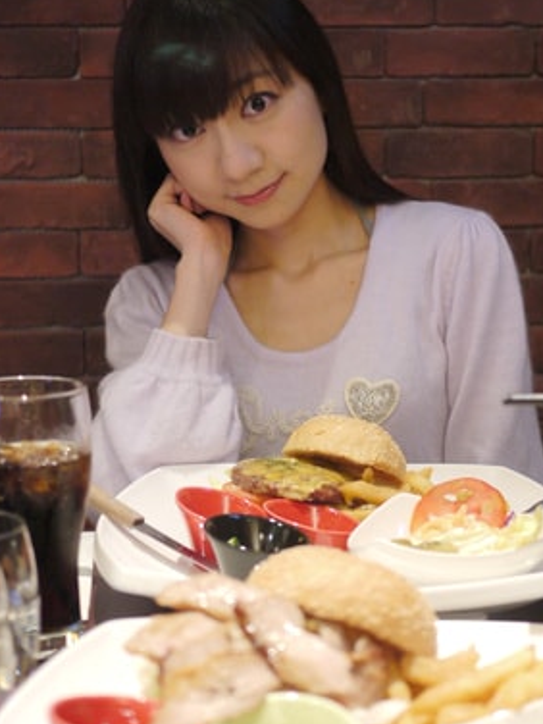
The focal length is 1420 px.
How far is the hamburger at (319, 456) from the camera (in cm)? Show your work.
Opposite edges: (237, 464), (403, 487)
Real size ≈ 12.5 cm
Size in pixels = √((403 - 237)² + (487 - 464)²) = 168 px
Depth = focal length × real size / size in pixels = 1420 × 12.5 / 168 = 105.7 cm
